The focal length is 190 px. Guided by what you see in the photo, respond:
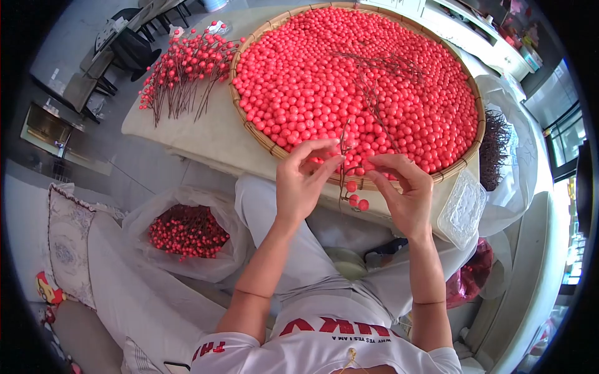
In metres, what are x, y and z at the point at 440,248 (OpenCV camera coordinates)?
(0.412, 0.173, 0.424)

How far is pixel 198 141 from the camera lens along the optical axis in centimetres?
43.4

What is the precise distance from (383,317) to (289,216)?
36.1 centimetres

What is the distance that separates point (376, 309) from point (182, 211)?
83.4 centimetres

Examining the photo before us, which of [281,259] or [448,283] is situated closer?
[281,259]

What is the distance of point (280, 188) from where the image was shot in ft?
0.800

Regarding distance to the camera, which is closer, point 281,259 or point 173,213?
point 281,259

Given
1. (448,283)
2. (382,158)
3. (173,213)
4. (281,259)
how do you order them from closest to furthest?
(382,158), (281,259), (448,283), (173,213)

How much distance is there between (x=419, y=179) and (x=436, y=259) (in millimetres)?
151

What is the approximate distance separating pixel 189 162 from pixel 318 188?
1.046m

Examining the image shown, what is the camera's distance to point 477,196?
30.8cm

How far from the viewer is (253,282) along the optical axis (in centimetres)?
29.9

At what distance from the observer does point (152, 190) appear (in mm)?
1072

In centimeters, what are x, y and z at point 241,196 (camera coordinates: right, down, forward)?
(-14.3, 1.9, 46.6)

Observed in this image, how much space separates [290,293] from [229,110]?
1.665 ft

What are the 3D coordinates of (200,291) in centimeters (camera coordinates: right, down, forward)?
(-40.5, 42.7, 63.9)

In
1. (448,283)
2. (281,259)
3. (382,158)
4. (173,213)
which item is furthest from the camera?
(173,213)

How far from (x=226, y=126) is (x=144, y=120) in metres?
0.400

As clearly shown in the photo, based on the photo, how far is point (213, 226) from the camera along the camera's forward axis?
2.591 ft

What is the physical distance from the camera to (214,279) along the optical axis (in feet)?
2.018

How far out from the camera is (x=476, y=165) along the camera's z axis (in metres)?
0.328

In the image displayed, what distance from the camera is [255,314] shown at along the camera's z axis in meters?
0.246
